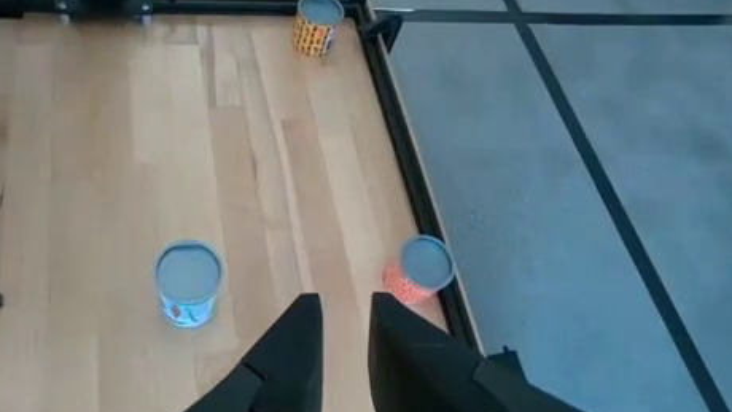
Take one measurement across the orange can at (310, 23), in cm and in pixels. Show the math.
Real span ≈ 5.5 cm
Endpoints: (296, 20), (335, 28)
Span in pixels = √((335 − 296)² + (28 − 20)²) = 40 px
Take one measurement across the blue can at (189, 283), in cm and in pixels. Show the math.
Real span ≈ 5.9 cm
Endpoints: (156, 283), (220, 283)
Span in pixels = 220 − 156 = 64 px
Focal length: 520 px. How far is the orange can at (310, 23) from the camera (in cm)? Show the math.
Distance from the camera = focal length × real span / span in pixels = 520 × 5.5 / 40 = 71.5 cm
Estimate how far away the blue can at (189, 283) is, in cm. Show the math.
Distance from the camera = focal length × real span / span in pixels = 520 × 5.9 / 64 = 47.9 cm
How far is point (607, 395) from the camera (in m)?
1.525
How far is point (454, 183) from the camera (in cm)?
177.7
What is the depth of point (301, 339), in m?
0.080
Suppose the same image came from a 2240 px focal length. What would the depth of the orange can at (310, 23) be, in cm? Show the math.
Distance from the camera = focal length × real span / span in pixels = 2240 × 5.5 / 40 = 308.0 cm
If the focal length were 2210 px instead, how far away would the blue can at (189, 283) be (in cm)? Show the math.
Distance from the camera = focal length × real span / span in pixels = 2210 × 5.9 / 64 = 203.7 cm
